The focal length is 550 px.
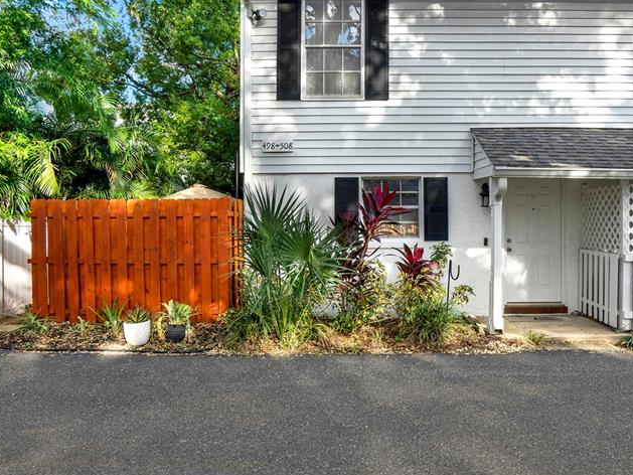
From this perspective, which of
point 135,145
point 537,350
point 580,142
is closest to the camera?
point 537,350

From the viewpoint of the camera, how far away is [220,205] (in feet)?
25.0

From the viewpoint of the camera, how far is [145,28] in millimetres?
15298

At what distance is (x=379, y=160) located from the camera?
800 cm

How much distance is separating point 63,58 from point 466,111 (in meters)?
6.06

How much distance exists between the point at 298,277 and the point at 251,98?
311cm

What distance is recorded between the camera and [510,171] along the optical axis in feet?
21.0

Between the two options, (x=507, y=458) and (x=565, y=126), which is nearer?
(x=507, y=458)

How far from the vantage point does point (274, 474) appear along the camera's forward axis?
328 centimetres

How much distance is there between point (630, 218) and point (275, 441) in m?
5.37

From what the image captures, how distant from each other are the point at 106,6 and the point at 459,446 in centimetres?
871

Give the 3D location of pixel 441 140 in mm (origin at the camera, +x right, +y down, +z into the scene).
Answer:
(1844, -1427, 7900)

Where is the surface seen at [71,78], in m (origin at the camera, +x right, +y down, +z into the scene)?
(-3.63, -2.38, 8.75)

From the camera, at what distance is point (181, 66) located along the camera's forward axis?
15.7 meters

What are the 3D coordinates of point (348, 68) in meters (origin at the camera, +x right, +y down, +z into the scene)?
(0.50, -2.50, 8.17)

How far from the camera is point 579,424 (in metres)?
3.86

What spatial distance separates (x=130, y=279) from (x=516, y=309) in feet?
18.3

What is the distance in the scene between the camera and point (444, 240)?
781 centimetres

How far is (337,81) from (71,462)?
20.4ft

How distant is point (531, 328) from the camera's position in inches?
275

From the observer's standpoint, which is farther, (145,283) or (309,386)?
(145,283)

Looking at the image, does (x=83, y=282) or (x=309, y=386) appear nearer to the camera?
(x=309, y=386)

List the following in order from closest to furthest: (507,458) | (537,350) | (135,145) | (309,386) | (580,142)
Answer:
1. (507,458)
2. (309,386)
3. (537,350)
4. (580,142)
5. (135,145)
